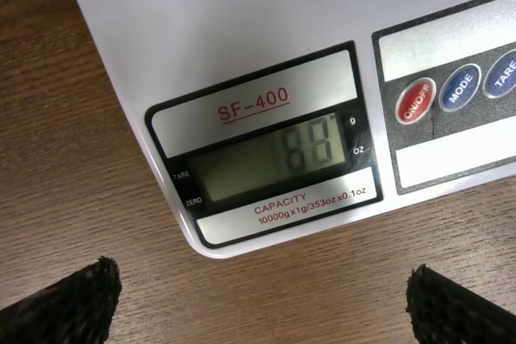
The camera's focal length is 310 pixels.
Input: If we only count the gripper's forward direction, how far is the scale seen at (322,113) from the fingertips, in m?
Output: approx. 0.027 m
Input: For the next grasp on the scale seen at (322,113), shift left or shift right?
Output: right
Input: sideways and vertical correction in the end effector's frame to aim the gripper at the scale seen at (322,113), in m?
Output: right 0.018 m, up 0.045 m
